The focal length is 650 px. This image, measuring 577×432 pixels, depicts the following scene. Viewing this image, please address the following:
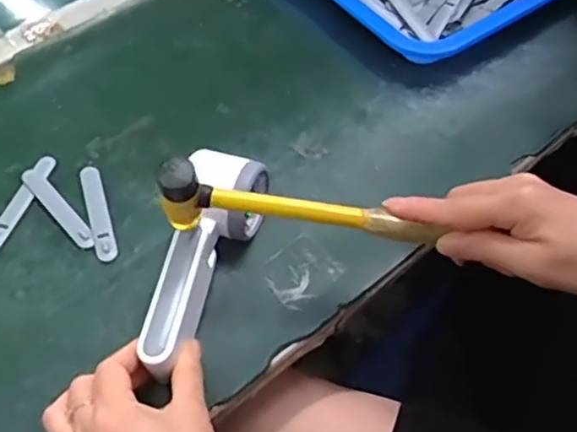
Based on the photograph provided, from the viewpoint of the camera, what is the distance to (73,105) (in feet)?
1.917

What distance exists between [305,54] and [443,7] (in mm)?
143

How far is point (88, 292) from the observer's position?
46.8 centimetres

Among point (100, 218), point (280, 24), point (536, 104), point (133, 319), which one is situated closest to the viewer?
point (133, 319)

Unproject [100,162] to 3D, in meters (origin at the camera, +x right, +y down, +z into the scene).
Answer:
(-0.156, -0.045, 0.540)

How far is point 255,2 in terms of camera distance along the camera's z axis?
2.170ft

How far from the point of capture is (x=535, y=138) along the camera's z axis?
0.541 meters

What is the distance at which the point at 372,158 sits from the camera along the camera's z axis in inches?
21.29

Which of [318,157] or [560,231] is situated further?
[318,157]

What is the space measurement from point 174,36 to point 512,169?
1.142 feet

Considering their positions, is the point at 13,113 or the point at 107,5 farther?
the point at 107,5

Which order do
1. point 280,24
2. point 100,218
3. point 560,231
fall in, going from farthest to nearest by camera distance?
1. point 280,24
2. point 100,218
3. point 560,231

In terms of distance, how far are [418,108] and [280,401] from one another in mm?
273

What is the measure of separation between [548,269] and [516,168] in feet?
0.593

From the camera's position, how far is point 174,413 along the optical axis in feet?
1.218

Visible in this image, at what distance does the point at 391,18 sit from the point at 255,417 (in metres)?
0.386

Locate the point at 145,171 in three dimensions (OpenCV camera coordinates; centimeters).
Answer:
(-11.7, -3.6, 52.9)

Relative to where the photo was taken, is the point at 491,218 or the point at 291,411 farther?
the point at 291,411

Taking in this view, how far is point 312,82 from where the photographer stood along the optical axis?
589 millimetres

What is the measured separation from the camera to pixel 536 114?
0.556 m

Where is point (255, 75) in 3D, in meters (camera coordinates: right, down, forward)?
(-0.030, -0.130, 0.596)

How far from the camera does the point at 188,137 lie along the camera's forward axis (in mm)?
558

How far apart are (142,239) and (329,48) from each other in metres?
0.266
